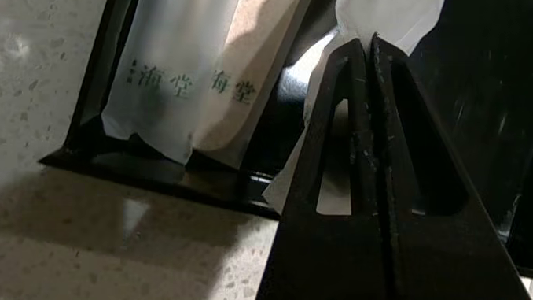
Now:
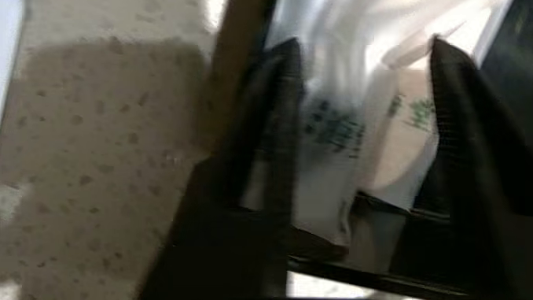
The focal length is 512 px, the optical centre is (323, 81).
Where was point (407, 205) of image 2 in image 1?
[237, 165]
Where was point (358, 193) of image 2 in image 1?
[199, 154]
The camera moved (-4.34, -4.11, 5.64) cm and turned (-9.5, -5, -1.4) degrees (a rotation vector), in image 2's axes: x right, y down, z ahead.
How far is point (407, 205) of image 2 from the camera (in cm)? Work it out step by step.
In image 1: (237, 165)
Lens distortion: small
Corrected for the turn = (237, 165) rotated by (9.5, 5, 1.4) degrees = (282, 77)
Parallax in y = 77 − 205 = -128 px
Pixels from centre = 77 − 81 = -4 px
Depth = (focal length × move down − pixels from centre × move ahead) / parallax = (512 × (-4.11) − (-4) × 5.64) / (-128) = (-2104.32 − (-22.56)) / (-128) = -2081.76 / (-128) = 16.3 cm
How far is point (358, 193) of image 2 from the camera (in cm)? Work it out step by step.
In image 1: (199, 154)
Lens distortion: small
Corrected for the turn = (199, 154) rotated by (9.5, 5, 1.4) degrees = (246, 66)
Parallax in y = 66 − 193 = -127 px
Pixels from centre = 66 − 81 = -15 px
Depth = (focal length × move down − pixels from centre × move ahead) / parallax = (512 × (-4.11) − (-15) × 5.64) / (-127) = (-2104.32 − (-84.6)) / (-127) = -2019.72 / (-127) = 15.9 cm
